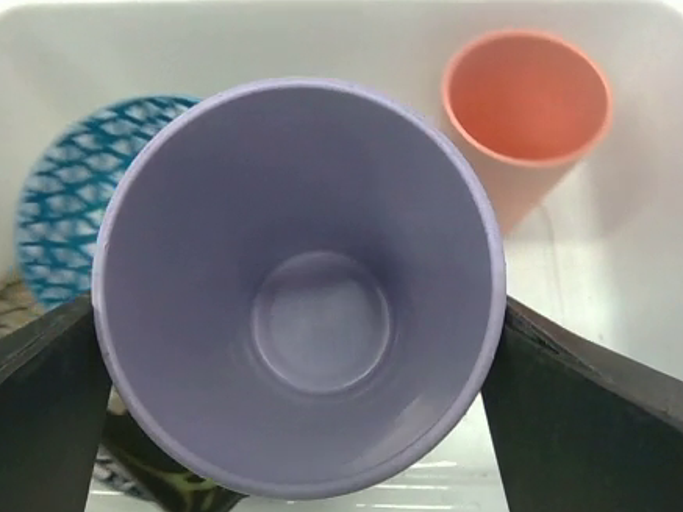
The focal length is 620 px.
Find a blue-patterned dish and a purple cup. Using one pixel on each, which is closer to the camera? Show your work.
Blue-patterned dish: pixel (69, 192), depth ≈ 27.6 cm
Purple cup: pixel (303, 372), depth ≈ 19.2 cm
Depths: 19.2 < 27.6
Answer: purple cup
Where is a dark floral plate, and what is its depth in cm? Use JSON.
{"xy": [164, 497], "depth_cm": 29.8}
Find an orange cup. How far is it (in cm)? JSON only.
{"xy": [525, 105], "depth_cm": 37.0}
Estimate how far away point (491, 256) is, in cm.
12.4
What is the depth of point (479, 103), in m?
0.370
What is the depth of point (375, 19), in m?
0.351
